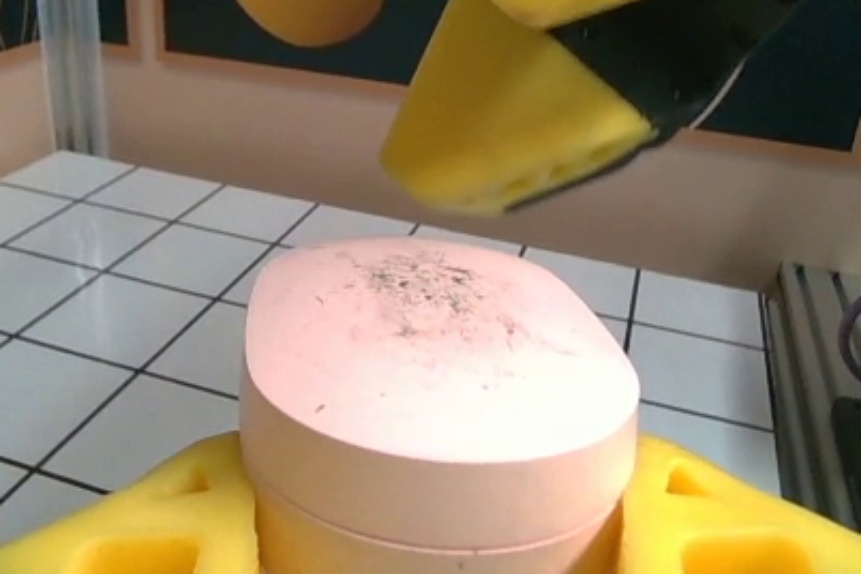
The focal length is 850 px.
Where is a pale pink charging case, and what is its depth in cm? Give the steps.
Location: (442, 405)
Edges: (244, 437), (630, 469)
Span in pixels = √((630 − 244)² + (469 − 437)²) = 387 px
Physical span ≈ 3.5 cm
Depth = focal length × physical span ÷ span in pixels = 850 × 3.5 ÷ 387 = 7.7 cm
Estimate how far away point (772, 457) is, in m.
0.515
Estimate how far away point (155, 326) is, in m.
0.600
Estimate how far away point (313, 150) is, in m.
0.863
